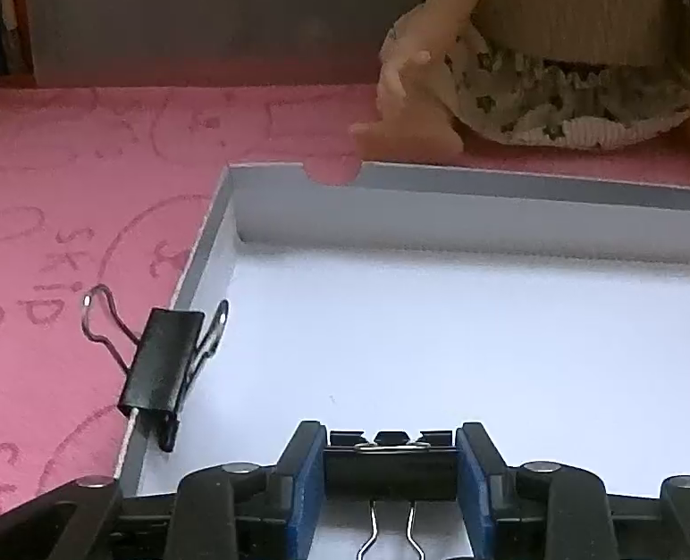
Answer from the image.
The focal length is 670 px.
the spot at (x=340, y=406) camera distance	7.7 inches.
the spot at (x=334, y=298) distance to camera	9.0 inches.
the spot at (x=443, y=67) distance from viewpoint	11.8 inches.
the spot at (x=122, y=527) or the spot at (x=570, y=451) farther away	The spot at (x=570, y=451).
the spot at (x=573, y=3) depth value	11.1 inches.
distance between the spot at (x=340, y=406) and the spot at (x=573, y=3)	8.6 inches.
